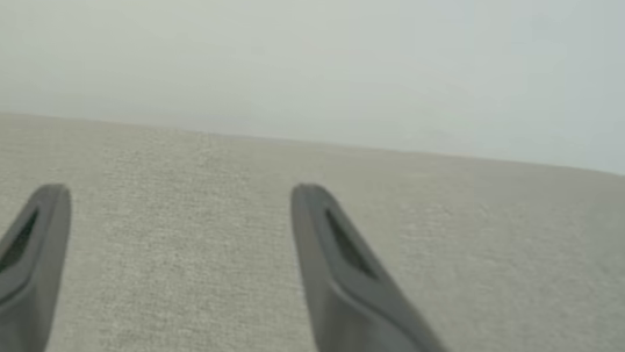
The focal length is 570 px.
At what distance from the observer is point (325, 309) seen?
89mm

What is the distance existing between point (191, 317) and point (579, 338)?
0.196 meters

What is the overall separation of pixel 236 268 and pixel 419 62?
1.225 feet

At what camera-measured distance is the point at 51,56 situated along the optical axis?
0.576 m

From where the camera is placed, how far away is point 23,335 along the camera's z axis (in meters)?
0.075

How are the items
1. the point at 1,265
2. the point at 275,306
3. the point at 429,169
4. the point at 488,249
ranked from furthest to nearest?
the point at 429,169 → the point at 488,249 → the point at 275,306 → the point at 1,265

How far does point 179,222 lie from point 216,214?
25mm

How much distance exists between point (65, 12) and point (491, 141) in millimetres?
472

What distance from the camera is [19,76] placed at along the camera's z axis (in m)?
0.586

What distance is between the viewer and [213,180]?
387 millimetres

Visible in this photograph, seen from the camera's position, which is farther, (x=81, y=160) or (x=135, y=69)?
(x=135, y=69)

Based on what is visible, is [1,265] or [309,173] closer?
[1,265]

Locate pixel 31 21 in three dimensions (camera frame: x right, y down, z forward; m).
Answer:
(-0.294, -0.166, 0.556)

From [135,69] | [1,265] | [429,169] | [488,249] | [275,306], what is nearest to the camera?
[1,265]

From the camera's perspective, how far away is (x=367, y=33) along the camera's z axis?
594 mm

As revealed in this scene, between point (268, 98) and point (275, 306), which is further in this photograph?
point (268, 98)

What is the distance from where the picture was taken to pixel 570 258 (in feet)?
1.253

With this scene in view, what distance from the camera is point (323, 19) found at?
582 millimetres

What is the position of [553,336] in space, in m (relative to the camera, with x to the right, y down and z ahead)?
(0.118, 0.080, 0.320)

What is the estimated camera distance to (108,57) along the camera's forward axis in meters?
0.583

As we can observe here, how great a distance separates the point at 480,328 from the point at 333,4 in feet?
1.196

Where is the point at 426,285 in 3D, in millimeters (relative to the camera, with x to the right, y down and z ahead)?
(60, 59, 332)

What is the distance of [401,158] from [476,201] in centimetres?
6.9
